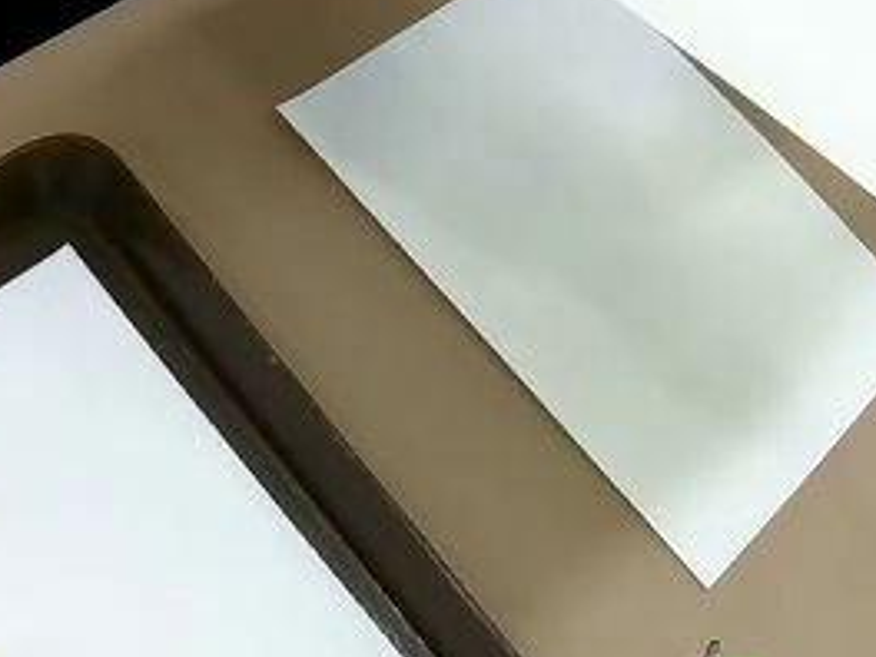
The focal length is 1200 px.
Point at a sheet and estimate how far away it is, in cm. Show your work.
Position in the image: (625, 237)
Opposite edges: (430, 19), (821, 457)
Span in the image = √((821 − 430)² + (457 − 19)²) = 587 px
Real span ≈ 29.3 cm
Depth = focal length × real span ÷ span in the image = 1200 × 29.3 ÷ 587 = 59.9 cm
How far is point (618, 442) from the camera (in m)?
0.524
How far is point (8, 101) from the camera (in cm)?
53.4
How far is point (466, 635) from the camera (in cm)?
45.8
